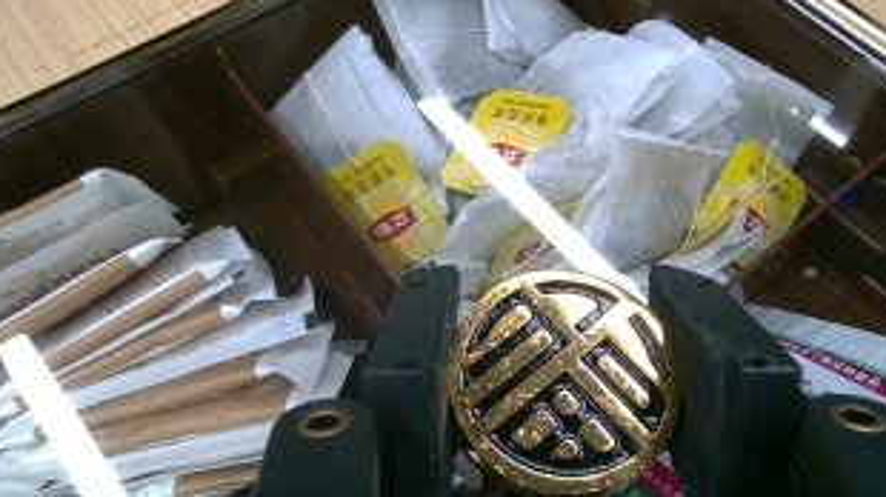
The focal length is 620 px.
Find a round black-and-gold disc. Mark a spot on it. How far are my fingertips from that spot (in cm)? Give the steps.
Where the fingertips would meet: at (551, 307), depth ≈ 11.2 cm
Round black-and-gold disc: at (564, 395), depth ≈ 8.1 cm
Forward = object depth - fingertip depth = 8.1 - 11.2 = -3.1 cm
Right of the fingertips ≈ -0.1 cm
Down from the fingertips ≈ 1.0 cm
Distance = √(forward² + right² + down²) = √((-3.1)² + (-0.1)² + 1.0²) = 3.3 cm
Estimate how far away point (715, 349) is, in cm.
7.5
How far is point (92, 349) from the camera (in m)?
0.137
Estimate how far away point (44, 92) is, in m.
0.143
